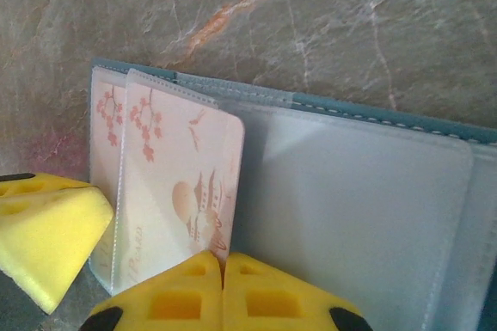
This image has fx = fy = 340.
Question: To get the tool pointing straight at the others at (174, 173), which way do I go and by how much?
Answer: left 1.5 cm, then up 2.2 cm

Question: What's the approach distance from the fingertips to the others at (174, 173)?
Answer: 1.7 cm

